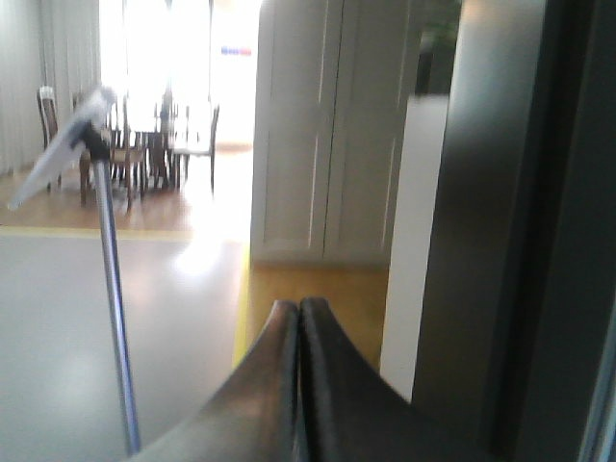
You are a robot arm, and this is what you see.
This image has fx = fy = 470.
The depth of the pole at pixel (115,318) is 0.9 m.
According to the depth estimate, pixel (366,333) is 2.0 m from the camera.
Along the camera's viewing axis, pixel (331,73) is 2.4 m out.
